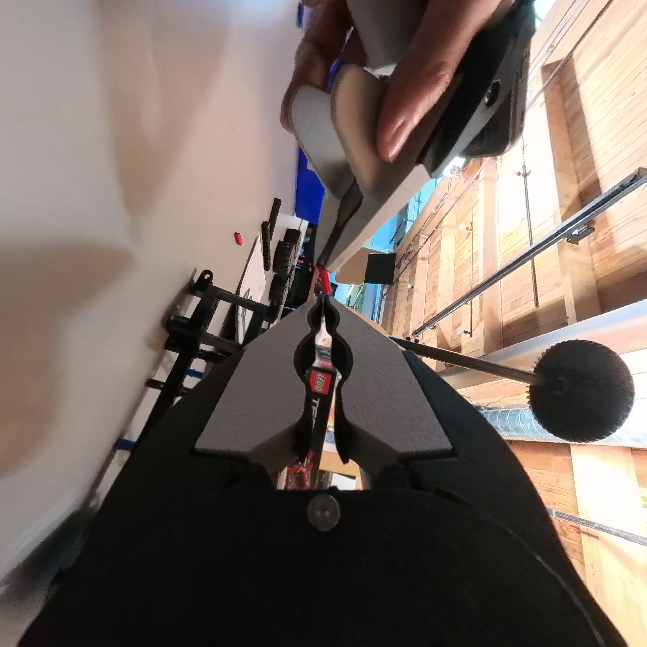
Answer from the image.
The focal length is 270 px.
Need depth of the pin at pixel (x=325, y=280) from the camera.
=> 14.5 cm.
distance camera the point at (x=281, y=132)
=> 30.0 cm.
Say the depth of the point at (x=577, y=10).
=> 339.4 cm.
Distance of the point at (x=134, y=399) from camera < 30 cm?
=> Yes.
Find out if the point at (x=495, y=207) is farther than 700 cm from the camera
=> No.
